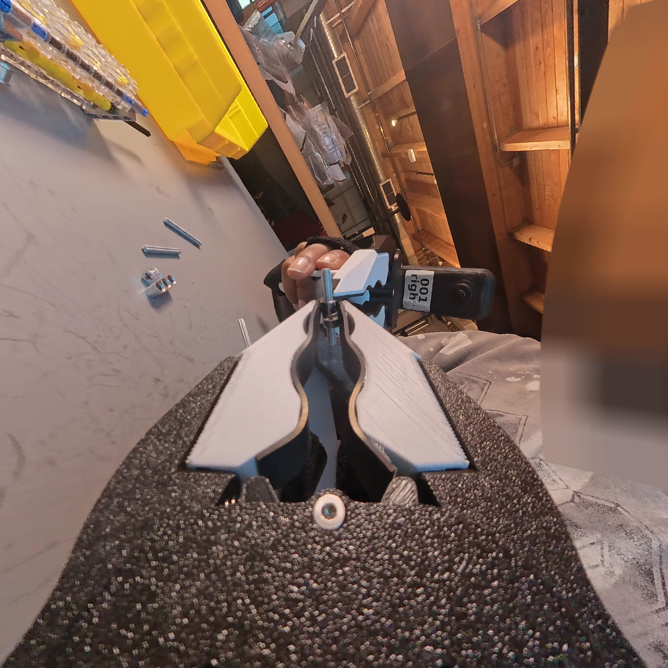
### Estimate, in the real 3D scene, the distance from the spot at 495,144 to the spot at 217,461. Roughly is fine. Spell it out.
Four hundred seventy centimetres.

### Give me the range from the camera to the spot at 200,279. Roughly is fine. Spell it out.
Twenty-three centimetres.

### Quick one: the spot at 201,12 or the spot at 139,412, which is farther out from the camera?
The spot at 201,12.

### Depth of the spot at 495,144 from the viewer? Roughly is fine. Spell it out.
Three hundred fifty-three centimetres.

